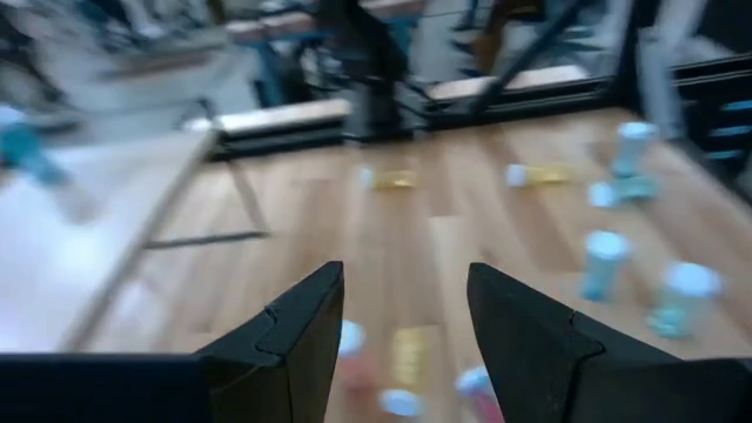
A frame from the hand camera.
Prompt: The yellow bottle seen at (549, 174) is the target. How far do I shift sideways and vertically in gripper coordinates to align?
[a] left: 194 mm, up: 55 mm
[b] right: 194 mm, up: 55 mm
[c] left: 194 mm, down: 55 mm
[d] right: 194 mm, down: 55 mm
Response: d

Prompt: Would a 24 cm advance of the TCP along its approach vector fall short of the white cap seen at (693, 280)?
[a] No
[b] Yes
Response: a

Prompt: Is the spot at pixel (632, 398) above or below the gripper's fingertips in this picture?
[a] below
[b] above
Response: a

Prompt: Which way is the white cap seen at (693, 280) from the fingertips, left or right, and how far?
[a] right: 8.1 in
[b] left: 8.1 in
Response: a

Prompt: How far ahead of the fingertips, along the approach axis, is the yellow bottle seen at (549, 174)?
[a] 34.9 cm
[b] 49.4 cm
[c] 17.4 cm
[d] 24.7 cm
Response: a

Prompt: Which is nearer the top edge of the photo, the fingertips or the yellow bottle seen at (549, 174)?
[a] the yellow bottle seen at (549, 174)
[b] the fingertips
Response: a

